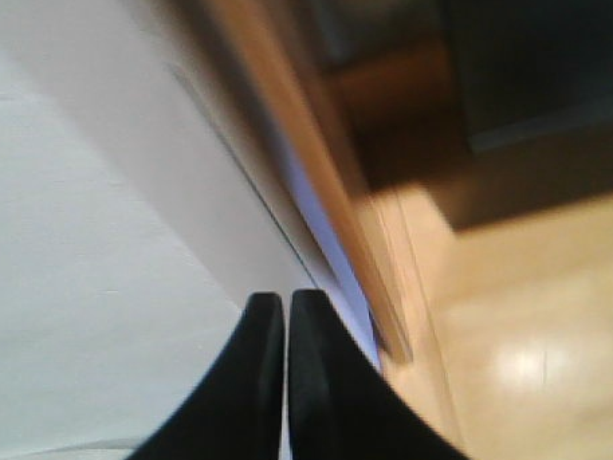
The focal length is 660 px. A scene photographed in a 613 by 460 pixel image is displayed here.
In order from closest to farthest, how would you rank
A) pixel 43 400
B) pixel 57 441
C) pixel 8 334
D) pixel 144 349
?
pixel 8 334 → pixel 144 349 → pixel 43 400 → pixel 57 441

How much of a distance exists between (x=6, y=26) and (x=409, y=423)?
7.87 inches

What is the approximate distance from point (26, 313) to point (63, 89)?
0.156m

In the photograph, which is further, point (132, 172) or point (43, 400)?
point (43, 400)

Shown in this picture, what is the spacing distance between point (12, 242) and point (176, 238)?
74mm

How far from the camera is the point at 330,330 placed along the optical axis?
10.1 cm

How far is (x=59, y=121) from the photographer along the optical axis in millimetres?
242

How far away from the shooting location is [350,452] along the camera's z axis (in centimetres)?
7.2

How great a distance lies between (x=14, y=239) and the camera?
0.295 m

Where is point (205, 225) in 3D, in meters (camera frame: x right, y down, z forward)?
(-0.055, -0.002, 0.361)

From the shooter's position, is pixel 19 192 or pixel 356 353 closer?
pixel 356 353

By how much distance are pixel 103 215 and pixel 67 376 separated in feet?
0.590

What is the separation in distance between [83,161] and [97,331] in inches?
5.98

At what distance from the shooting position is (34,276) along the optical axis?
325 millimetres

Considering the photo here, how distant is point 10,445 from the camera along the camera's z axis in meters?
0.527

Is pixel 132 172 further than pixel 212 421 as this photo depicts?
Yes

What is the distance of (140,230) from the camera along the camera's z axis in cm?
31.3

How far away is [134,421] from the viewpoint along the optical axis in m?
0.524

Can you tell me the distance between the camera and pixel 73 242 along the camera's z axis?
1.004ft

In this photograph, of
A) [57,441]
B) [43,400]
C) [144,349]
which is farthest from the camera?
[57,441]

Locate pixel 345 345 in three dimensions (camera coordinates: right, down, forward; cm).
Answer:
(0.6, 1.7, 9.7)

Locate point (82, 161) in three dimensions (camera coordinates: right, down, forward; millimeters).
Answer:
(-91, -28, 264)

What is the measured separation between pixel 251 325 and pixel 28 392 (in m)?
0.394
